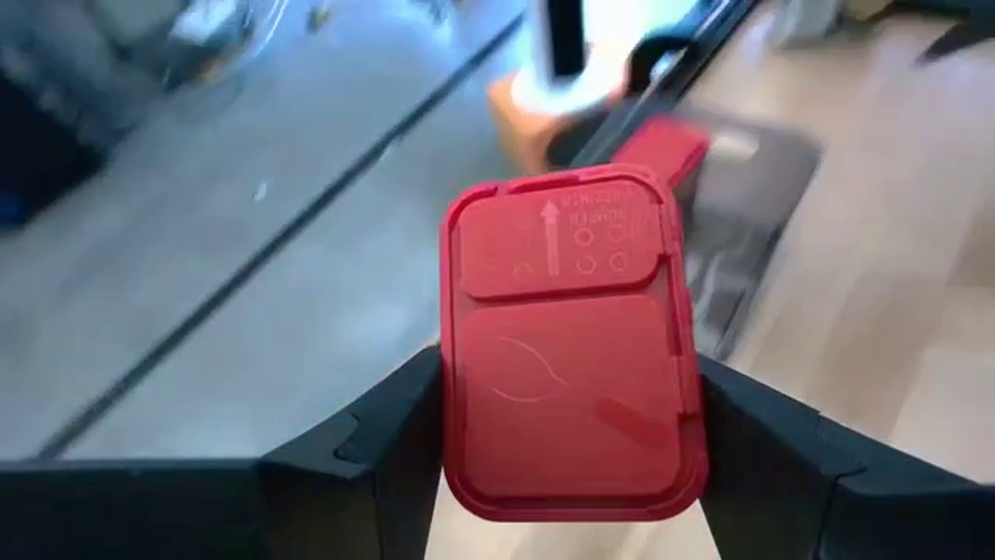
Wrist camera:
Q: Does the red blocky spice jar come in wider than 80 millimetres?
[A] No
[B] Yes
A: A
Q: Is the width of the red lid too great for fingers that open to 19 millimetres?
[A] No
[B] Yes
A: B
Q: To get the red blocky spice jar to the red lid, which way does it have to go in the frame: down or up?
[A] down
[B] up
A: B
